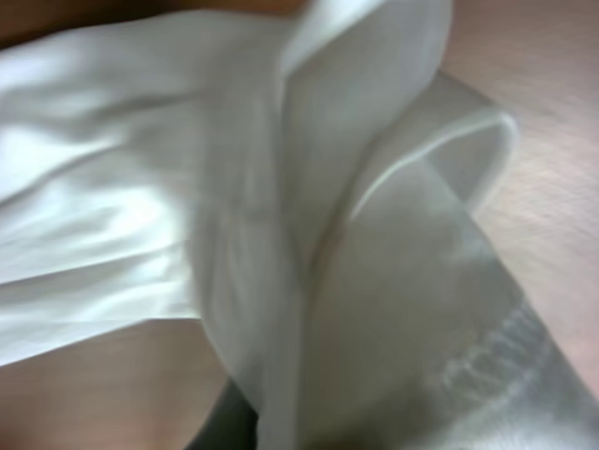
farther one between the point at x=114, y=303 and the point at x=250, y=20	the point at x=114, y=303
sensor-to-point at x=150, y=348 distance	28.0 cm
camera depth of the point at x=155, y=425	33.7 cm
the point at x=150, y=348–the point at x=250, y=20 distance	22.4 cm
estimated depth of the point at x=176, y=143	18.8 cm
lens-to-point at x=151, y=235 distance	21.5 cm
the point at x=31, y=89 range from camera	17.3 cm
